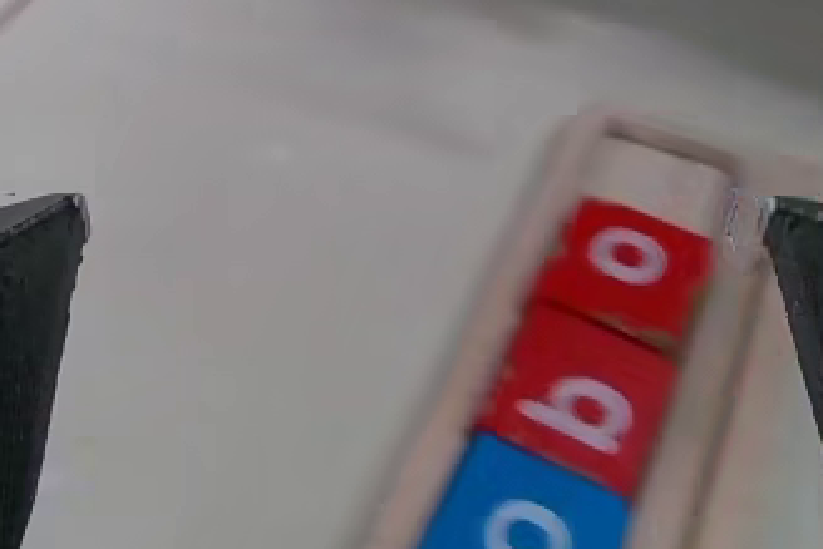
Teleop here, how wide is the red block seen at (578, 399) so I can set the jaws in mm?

31 millimetres

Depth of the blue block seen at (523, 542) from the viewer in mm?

172 millimetres

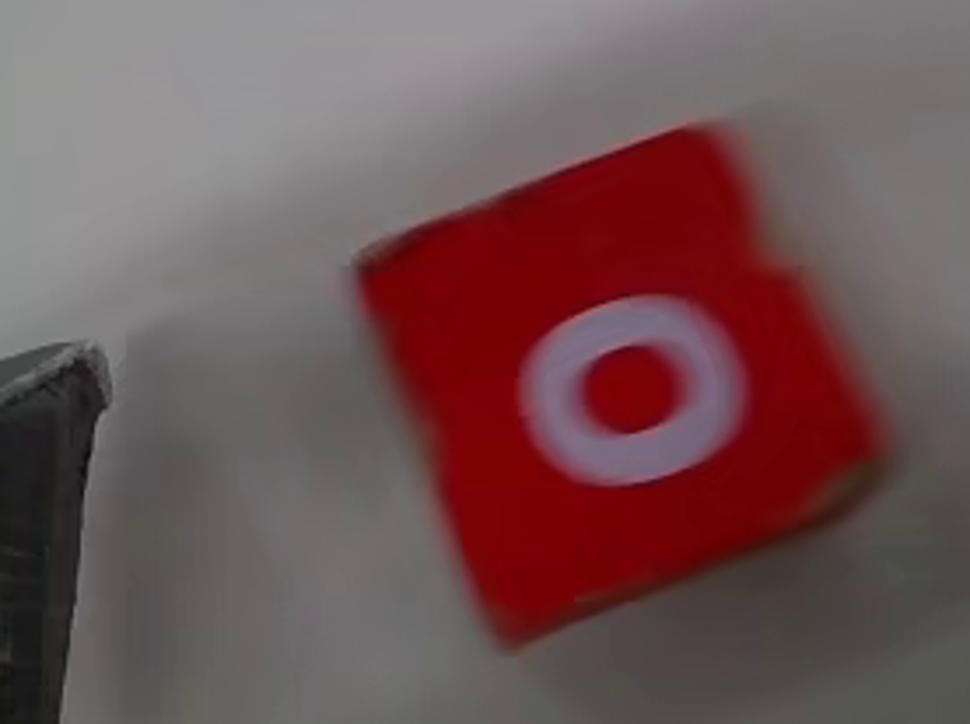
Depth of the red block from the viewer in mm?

98 millimetres

